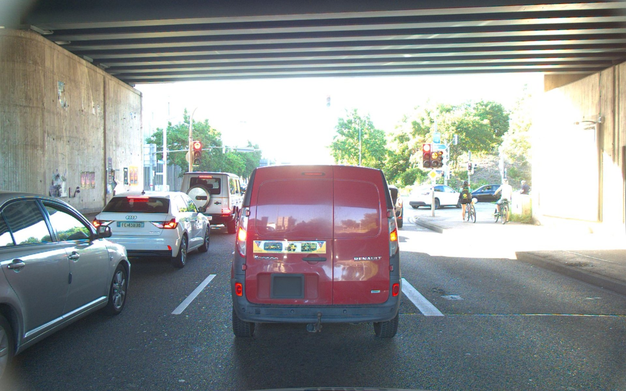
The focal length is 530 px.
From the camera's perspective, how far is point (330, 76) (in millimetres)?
18817

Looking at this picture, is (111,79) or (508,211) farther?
(508,211)

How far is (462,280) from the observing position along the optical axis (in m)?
9.00

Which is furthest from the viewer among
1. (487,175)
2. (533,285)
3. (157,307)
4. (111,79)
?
(487,175)

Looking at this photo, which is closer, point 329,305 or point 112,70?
point 329,305

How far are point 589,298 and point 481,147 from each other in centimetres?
6691

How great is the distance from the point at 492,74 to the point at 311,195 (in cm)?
1506

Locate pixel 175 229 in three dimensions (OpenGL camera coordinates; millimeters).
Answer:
(-2647, -653, -9790)

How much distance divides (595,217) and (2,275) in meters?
15.6

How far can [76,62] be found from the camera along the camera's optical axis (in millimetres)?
14298

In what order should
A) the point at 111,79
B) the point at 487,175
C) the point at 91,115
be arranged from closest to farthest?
the point at 91,115 < the point at 111,79 < the point at 487,175

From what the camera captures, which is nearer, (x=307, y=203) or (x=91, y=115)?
(x=307, y=203)

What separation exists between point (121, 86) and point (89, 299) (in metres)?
13.9

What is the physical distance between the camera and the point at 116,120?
17362mm

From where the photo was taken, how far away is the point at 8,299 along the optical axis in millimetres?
3873

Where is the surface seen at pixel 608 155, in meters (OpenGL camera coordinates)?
(8.30, 0.99, -15.02)

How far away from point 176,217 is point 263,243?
5.38 m

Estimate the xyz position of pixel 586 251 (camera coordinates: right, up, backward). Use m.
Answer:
(6.02, -1.26, -11.83)

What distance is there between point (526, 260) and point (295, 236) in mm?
8426

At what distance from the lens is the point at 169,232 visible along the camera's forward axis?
977cm

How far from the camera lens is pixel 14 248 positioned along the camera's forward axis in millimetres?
4740

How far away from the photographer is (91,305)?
5.52 m

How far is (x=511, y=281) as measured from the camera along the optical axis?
9.09 meters
